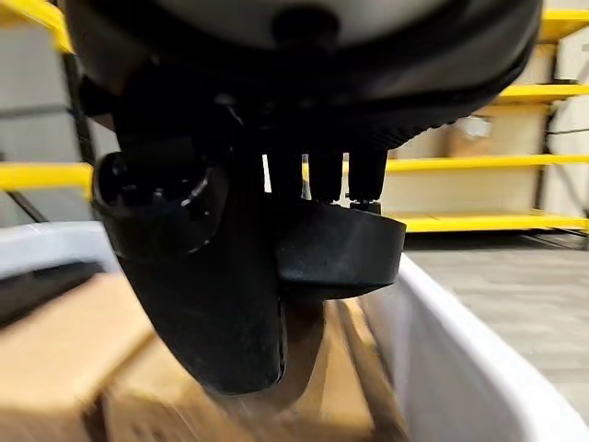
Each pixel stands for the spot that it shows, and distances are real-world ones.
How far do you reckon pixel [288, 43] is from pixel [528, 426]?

Roughly 12.9 centimeters in a straight line.

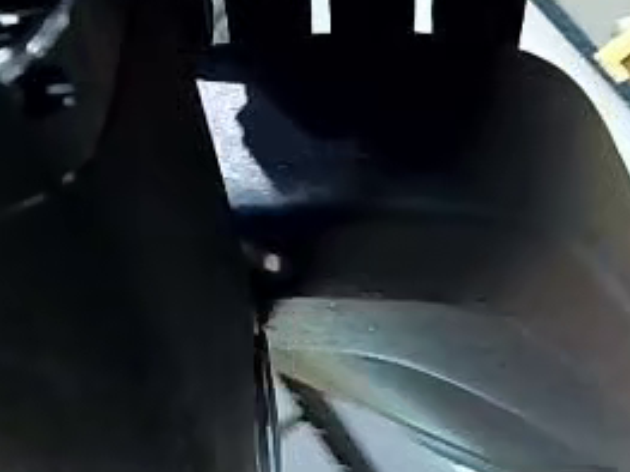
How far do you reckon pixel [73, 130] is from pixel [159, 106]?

Roughly 1.1 centimeters in a straight line.

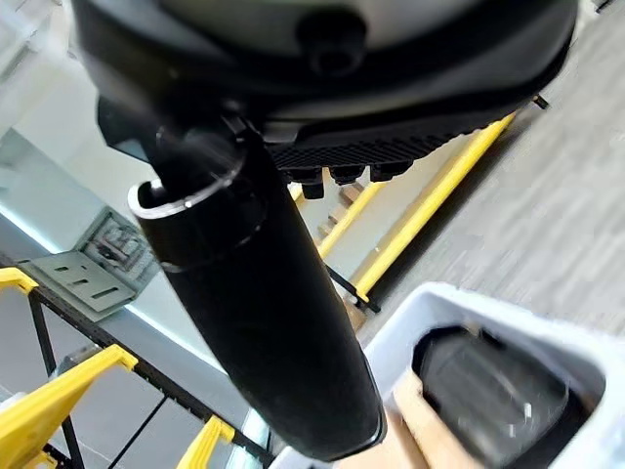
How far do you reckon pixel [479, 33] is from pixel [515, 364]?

Roughly 43.6 centimeters in a straight line.

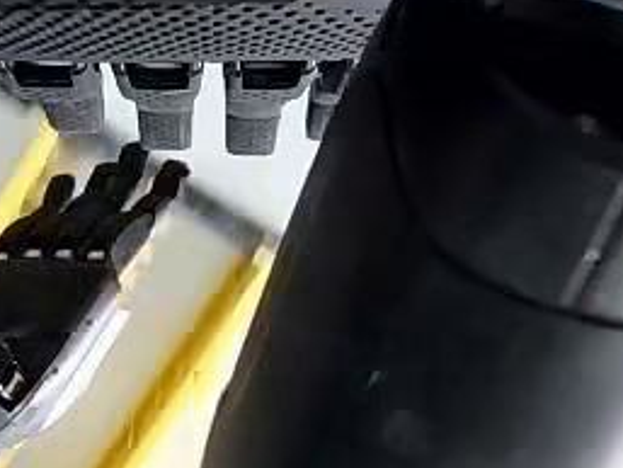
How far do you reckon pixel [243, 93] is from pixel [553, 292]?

Roughly 11.9 centimeters in a straight line.

